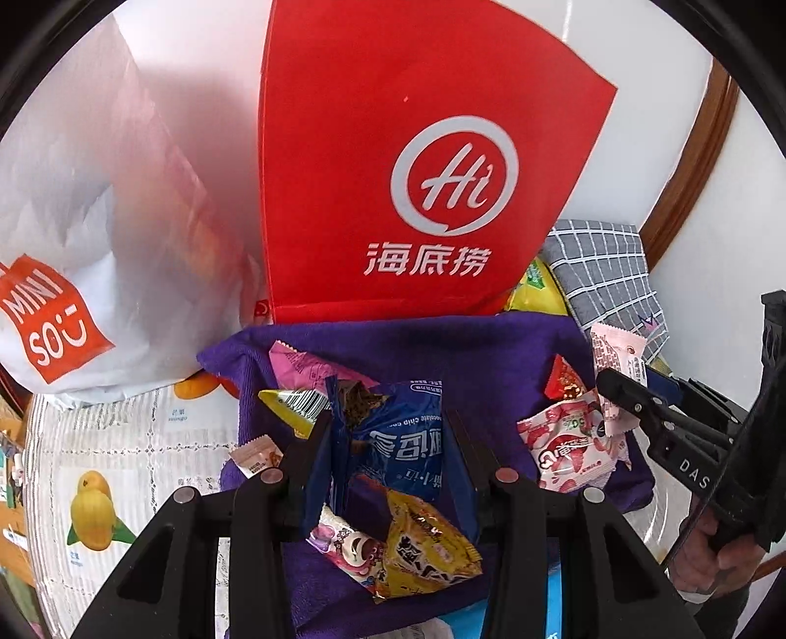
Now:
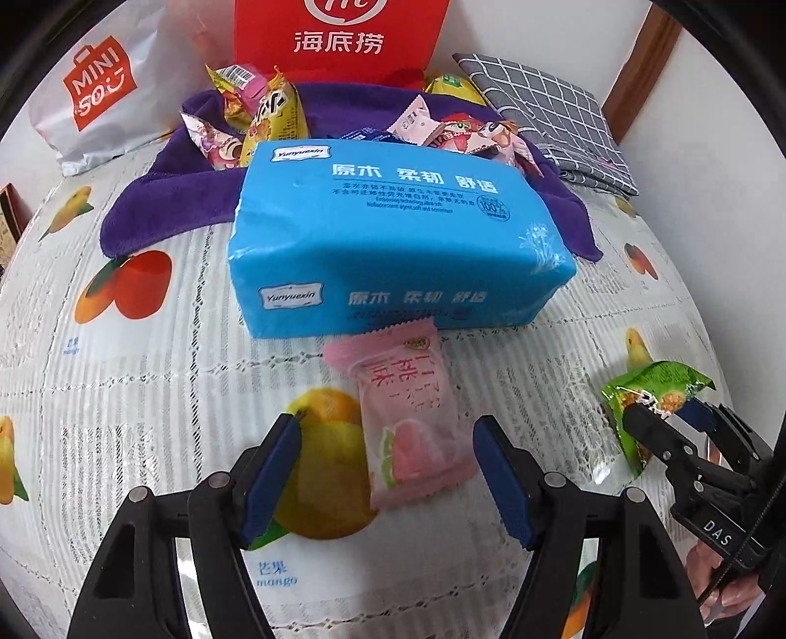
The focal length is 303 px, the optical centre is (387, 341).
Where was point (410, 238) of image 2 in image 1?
out of view
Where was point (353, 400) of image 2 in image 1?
out of view
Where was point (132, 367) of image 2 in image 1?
out of view
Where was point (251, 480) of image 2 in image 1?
on the gripper
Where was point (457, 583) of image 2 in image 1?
out of view
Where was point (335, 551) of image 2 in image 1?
out of view
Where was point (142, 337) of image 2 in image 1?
out of view
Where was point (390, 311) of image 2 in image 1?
out of view
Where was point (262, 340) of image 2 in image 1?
out of view
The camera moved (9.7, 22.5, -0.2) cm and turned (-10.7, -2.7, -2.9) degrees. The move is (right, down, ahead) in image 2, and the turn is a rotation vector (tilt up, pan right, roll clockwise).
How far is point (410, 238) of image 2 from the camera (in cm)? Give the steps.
In image 1: out of view, so can't triangulate
Depth by eye ≈ 10.3 cm
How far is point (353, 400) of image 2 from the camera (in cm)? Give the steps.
In image 1: out of view, so can't triangulate
Depth by eye ≈ 13.0 cm
